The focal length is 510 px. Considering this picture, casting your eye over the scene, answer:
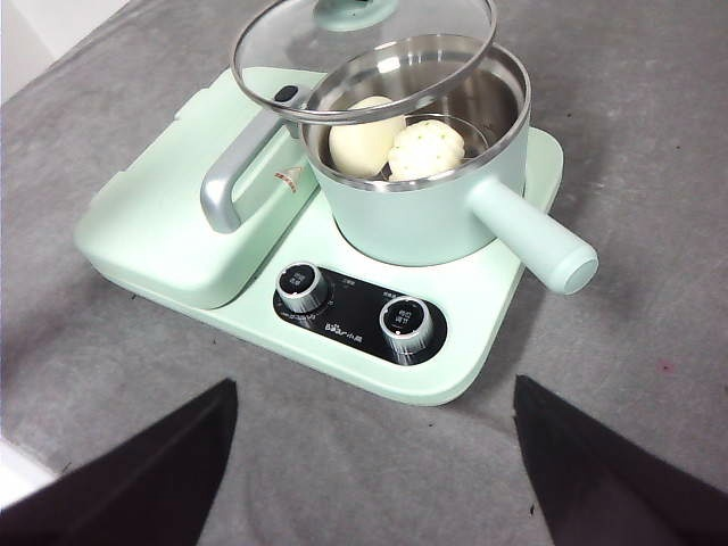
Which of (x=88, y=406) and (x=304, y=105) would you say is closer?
(x=304, y=105)

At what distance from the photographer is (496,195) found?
0.312m

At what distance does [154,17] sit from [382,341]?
0.782 meters

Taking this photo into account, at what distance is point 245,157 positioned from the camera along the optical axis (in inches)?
14.87

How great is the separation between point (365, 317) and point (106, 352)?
0.851 feet

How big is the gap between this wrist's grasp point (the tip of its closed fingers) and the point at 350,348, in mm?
221

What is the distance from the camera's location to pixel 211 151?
1.465ft

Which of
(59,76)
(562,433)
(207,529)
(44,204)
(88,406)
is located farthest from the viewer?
(59,76)

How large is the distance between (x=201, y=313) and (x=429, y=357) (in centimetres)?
18.0

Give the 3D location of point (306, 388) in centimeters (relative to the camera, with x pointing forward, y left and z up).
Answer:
(39.6, 5.1, -9.0)

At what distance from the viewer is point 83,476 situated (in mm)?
80

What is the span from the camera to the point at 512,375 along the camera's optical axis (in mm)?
367

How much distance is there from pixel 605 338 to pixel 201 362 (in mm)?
317

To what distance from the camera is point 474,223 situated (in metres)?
0.338

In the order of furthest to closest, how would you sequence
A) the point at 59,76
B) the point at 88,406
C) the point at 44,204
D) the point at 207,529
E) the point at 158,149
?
the point at 59,76 > the point at 44,204 > the point at 158,149 > the point at 88,406 > the point at 207,529

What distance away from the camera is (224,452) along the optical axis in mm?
114

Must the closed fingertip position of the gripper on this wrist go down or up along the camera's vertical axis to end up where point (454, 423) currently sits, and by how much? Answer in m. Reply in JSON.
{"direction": "down", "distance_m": 0.076}

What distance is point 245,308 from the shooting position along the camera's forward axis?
1.253 feet

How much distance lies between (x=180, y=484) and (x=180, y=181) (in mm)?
379

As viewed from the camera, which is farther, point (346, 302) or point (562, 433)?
point (346, 302)

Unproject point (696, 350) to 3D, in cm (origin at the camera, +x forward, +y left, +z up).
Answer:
(34.9, -21.9, -5.4)

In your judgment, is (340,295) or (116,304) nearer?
(340,295)

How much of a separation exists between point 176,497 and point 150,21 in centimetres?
93.6

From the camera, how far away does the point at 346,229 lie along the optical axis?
1.233 feet

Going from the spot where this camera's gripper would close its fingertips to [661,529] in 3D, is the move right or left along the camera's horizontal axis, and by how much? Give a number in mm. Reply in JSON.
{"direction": "right", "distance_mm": 37}

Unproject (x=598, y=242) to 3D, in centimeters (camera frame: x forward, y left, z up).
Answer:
(41.5, -18.2, 2.3)

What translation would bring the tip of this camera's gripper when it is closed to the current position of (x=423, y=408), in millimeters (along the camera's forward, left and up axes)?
(243, -35, -69)
